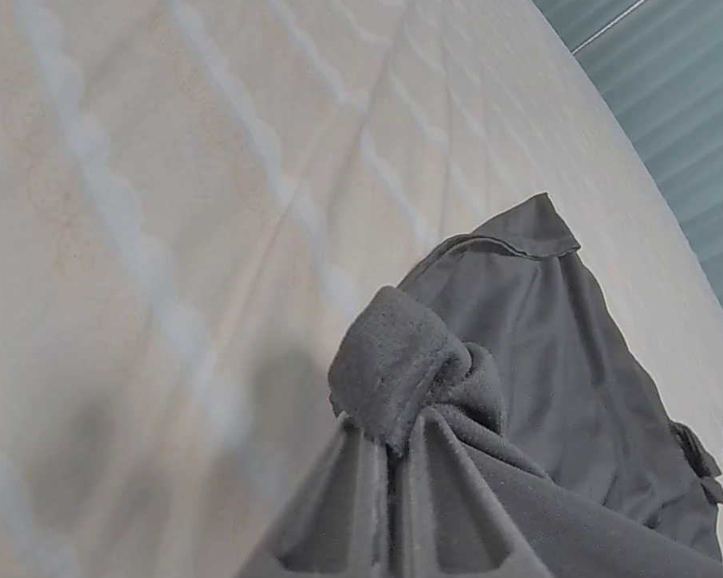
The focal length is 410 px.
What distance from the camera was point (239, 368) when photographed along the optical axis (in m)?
0.148

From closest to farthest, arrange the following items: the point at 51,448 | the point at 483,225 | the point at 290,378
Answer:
the point at 51,448 → the point at 290,378 → the point at 483,225

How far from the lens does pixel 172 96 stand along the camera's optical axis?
16.0 cm

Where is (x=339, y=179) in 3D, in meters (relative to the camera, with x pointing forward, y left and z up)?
(0.209, 0.012, 0.056)

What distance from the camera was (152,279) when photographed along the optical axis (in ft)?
0.449

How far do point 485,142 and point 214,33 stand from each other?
0.242 meters

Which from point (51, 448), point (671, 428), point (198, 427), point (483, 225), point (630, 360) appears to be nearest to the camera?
point (51, 448)

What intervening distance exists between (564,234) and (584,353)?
0.340 feet

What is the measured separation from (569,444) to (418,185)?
0.626 ft

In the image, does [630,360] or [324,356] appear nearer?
[324,356]

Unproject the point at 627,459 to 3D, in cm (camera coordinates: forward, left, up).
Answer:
(28.6, -20.4, -14.4)

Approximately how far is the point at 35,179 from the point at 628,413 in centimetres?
41.1

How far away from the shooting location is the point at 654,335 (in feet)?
1.474

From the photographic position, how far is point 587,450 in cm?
25.6

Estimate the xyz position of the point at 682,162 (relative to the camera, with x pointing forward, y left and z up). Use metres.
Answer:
(1.210, -1.185, 0.413)

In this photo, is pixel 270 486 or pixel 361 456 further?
pixel 270 486

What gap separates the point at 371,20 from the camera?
0.958 feet

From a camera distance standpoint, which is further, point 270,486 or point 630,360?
point 630,360

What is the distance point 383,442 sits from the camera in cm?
8.8

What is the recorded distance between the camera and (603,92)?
4.069 feet

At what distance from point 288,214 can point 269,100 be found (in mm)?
66

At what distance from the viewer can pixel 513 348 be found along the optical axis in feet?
0.796

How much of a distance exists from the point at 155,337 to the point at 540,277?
25.6cm
